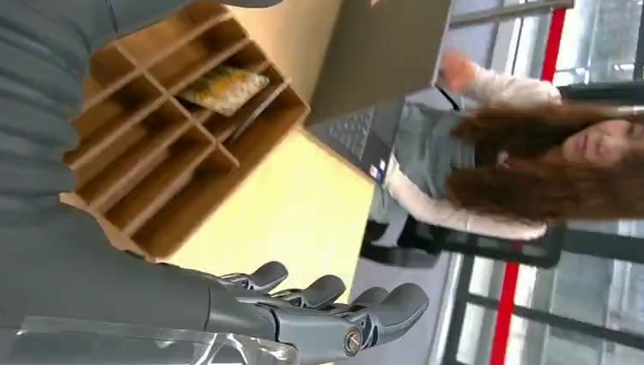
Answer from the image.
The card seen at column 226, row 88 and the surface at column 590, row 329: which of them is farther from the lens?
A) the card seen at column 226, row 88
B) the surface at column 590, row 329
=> B
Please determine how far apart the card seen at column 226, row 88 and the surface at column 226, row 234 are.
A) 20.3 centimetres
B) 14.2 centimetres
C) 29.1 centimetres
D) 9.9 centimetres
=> A
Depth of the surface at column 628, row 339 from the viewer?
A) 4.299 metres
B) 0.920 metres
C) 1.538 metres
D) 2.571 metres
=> D
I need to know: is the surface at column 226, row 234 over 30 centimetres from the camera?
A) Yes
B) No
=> A
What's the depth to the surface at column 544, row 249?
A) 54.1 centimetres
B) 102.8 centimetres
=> B
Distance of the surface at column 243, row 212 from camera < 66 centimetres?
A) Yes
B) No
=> A
